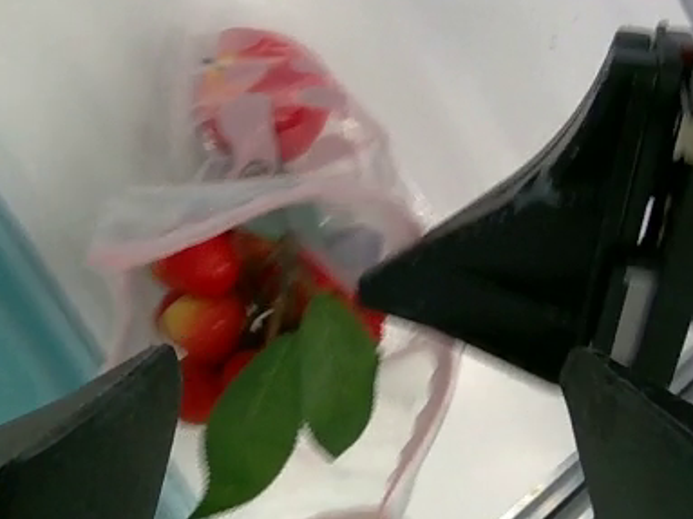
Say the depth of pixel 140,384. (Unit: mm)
124 mm.

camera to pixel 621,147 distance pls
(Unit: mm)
178 mm.

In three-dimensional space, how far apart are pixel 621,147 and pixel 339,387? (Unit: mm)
172 mm.

